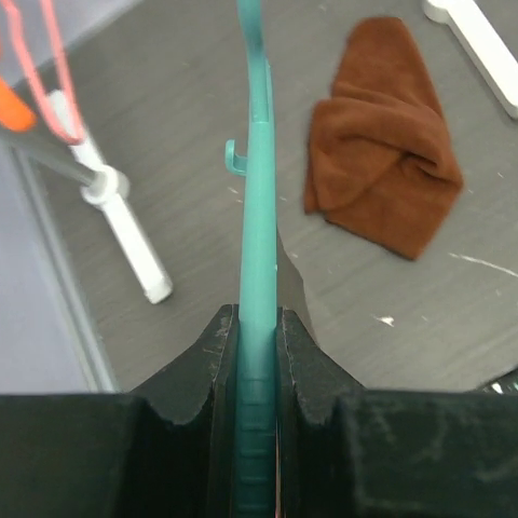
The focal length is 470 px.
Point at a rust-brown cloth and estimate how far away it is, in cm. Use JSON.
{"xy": [385, 180], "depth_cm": 50.6}
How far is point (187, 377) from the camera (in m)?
0.09
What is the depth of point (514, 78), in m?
0.50
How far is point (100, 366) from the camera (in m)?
0.59
